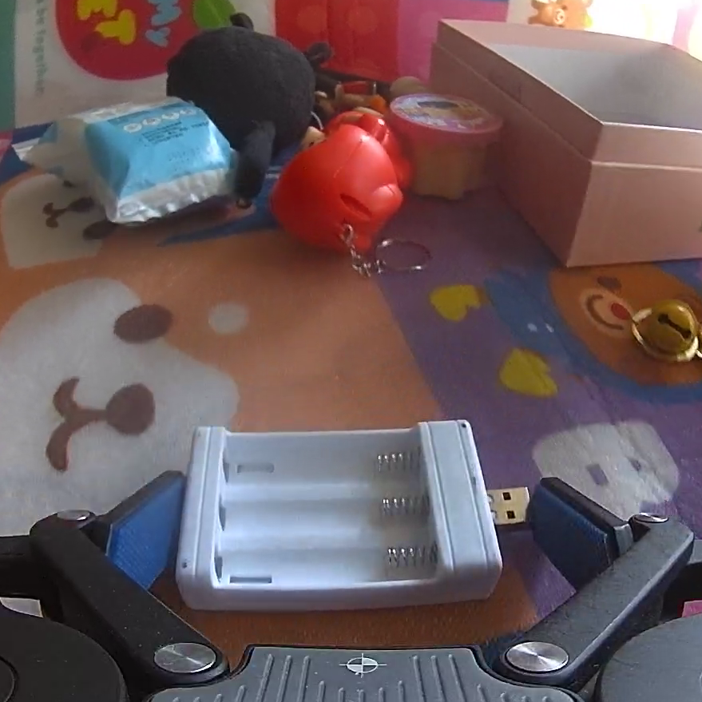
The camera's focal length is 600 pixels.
> Starting at the white battery charger in the picture, which direction, left or right, leads horizontally to the blue tissue pack? Return JSON.
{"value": "left"}
> Hit the black plush from its left side, as seen in the image: would it move toward the picture's middle? Return JSON.
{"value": "yes"}
> To increase the gap between the blue tissue pack and the red keychain toy by moving only the blue tissue pack, do I sweep it left or right in the image? Return JSON.
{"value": "left"}
> Is the black plush closer to the image's left edge than to its right edge? Return JSON.
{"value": "yes"}
> Would the red keychain toy have a smaller row number than the white battery charger in an image array where row 0 is the top? Return JSON.
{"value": "yes"}
